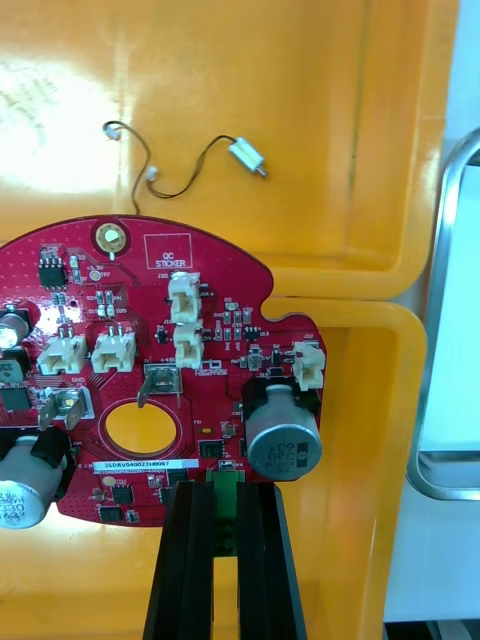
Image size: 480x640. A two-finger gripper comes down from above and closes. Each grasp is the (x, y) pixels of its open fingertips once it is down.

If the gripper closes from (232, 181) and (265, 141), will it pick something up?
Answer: Yes

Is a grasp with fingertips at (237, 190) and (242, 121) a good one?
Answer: Yes

